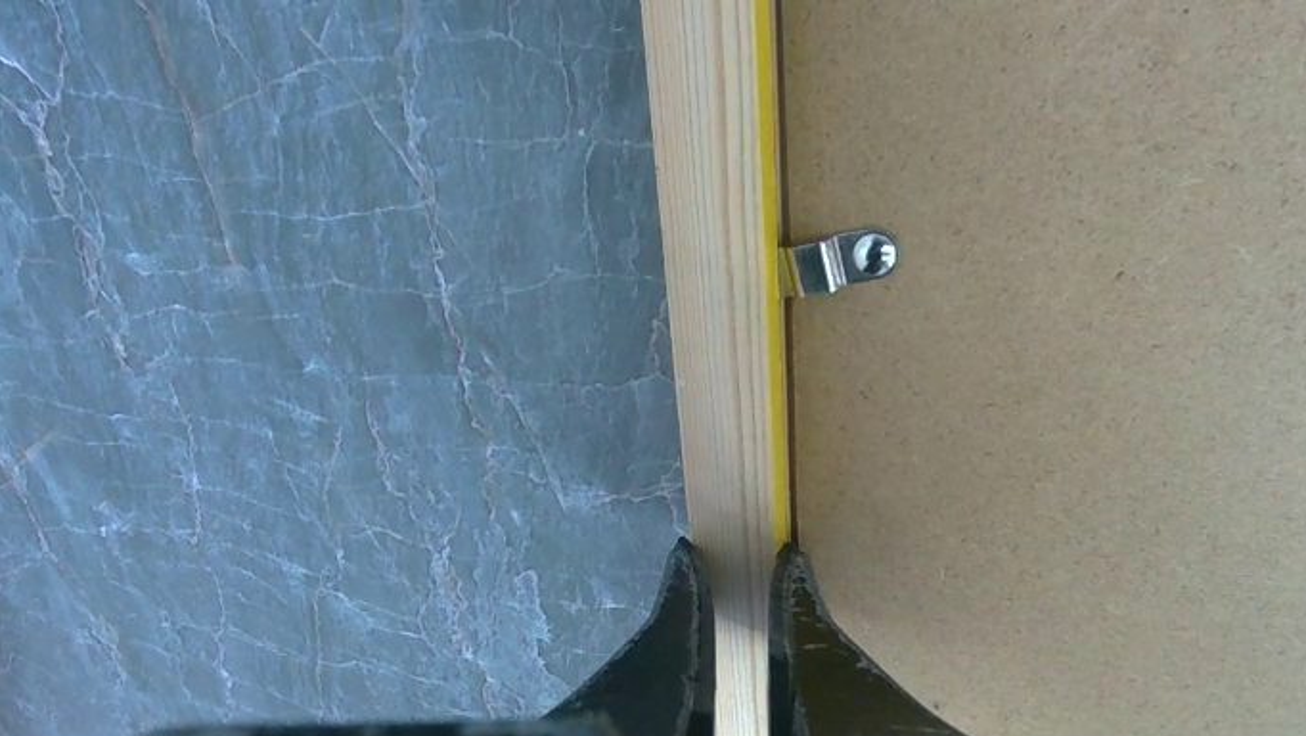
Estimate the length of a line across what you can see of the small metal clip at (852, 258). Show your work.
True span ≈ 1.7 cm
Edges: (785, 276), (896, 247)
Span in pixels = sqrt((896 - 785)^2 + (276 - 247)^2) = 115 px
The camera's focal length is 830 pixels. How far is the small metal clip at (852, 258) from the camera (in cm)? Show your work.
Depth = focal length * true span / span in pixels = 830 * 1.7 / 115 = 12.3 cm
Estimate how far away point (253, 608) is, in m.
0.217
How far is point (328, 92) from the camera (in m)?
0.142
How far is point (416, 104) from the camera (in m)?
0.139
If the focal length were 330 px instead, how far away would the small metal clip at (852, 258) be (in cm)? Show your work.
Depth = focal length * true span / span in pixels = 330 * 1.7 / 115 = 4.9 cm
